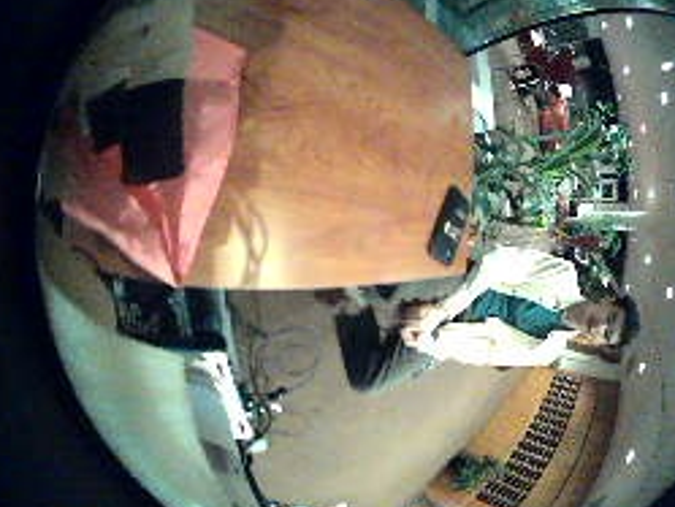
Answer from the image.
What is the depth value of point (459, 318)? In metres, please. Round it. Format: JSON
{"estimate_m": 0.68}
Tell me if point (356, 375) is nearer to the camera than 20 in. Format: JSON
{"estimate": false}
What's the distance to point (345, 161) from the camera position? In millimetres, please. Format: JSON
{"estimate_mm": 262}
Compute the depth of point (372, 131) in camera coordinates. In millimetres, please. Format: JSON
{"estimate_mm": 269}
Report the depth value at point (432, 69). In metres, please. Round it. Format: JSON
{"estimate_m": 0.29}
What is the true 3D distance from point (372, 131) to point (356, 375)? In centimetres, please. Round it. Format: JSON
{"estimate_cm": 75}
